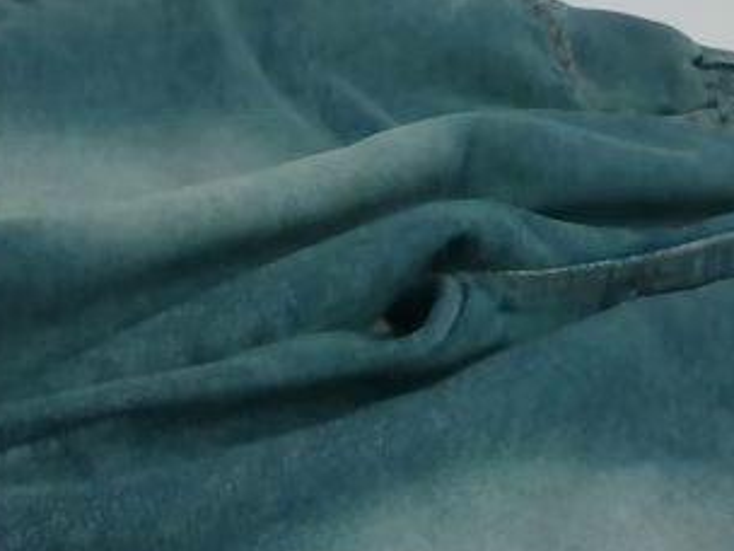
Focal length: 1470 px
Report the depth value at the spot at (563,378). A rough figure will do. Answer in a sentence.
The camera is separated from the spot at (563,378) by 36 cm.
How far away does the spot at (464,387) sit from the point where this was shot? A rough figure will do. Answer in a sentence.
The distance between the lens and the spot at (464,387) is 33 cm.
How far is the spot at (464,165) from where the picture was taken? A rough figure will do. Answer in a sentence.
From the viewpoint of this photo, the spot at (464,165) is 40 cm away.
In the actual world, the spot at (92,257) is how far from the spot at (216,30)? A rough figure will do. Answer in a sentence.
As the crow flies, the spot at (92,257) to the spot at (216,30) is 15 cm.
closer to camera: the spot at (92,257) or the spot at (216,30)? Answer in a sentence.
When the spot at (92,257) and the spot at (216,30) are compared by distance to the camera, the closer is the spot at (92,257).
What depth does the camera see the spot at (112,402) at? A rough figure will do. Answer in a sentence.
The distance from the camera to the spot at (112,402) is 27 cm.
